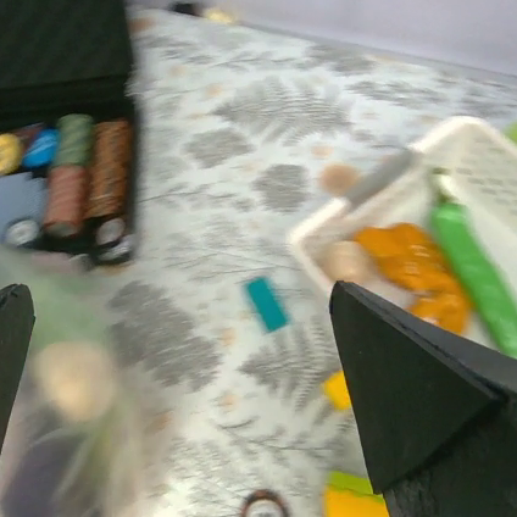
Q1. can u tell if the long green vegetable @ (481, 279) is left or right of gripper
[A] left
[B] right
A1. [B] right

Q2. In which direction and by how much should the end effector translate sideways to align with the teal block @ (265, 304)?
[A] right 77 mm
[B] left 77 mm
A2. [A] right 77 mm

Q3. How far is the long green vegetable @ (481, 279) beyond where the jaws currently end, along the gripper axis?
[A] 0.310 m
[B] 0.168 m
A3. [B] 0.168 m

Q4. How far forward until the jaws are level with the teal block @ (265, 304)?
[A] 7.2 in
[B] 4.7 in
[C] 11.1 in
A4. [A] 7.2 in

